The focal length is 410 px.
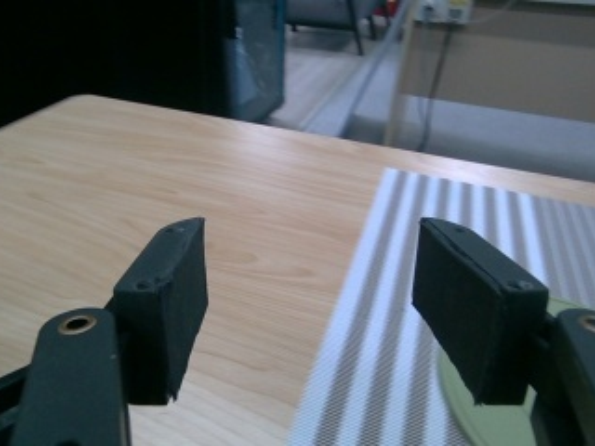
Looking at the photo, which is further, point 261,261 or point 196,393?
point 261,261

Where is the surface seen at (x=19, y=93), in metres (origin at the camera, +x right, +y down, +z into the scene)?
(-0.787, -0.366, 1.099)

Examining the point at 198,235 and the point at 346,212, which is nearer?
the point at 198,235

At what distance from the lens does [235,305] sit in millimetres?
298

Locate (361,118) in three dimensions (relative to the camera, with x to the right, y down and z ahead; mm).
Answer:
(305, -505, 1957)

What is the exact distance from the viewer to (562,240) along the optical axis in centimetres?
37.4

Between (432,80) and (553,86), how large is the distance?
14.84 inches

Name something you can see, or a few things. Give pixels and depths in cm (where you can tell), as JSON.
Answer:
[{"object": "plate", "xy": [460, 406], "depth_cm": 23.9}, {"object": "mat", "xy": [404, 307]}]

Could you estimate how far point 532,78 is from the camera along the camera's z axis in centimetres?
136.0

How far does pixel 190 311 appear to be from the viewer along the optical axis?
0.274 feet

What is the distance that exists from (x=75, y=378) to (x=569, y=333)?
2.84 inches

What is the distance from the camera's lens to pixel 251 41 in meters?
1.763

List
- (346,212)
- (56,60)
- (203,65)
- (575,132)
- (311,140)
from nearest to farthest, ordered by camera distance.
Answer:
1. (346,212)
2. (311,140)
3. (56,60)
4. (203,65)
5. (575,132)

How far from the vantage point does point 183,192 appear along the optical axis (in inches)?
16.27

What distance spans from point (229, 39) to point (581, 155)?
164.0cm

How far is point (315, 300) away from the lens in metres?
0.305

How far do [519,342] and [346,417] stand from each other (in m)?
0.188

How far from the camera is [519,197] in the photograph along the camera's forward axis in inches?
16.78
